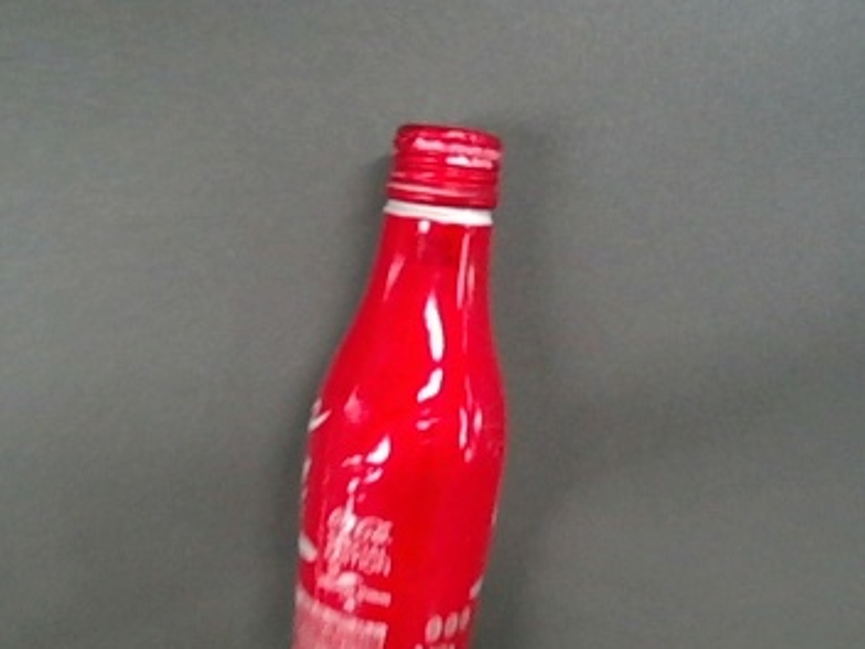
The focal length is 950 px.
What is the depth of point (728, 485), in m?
0.288
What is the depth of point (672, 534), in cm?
29.1
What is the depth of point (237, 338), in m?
0.267
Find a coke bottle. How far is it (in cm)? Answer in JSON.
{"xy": [404, 470], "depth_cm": 22.0}
